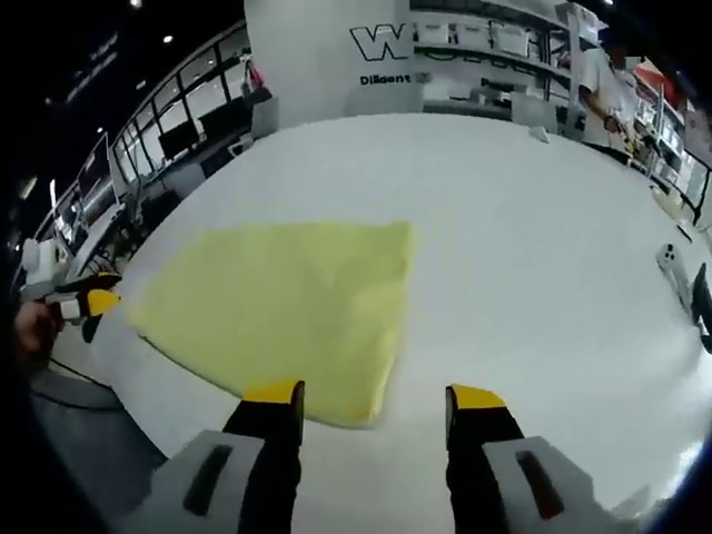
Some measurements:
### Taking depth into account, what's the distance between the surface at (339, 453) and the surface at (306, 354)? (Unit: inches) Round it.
Going straight from the surface at (339, 453) to the surface at (306, 354) covers 3 in.

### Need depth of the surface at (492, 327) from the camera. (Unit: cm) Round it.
The camera is separated from the surface at (492, 327) by 14 cm.

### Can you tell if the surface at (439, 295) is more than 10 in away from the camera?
No

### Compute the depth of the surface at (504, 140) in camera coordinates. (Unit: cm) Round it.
The surface at (504, 140) sits 28 cm from the camera.

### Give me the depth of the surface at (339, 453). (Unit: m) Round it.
The surface at (339, 453) has a depth from the camera of 0.11 m.

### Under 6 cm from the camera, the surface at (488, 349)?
No

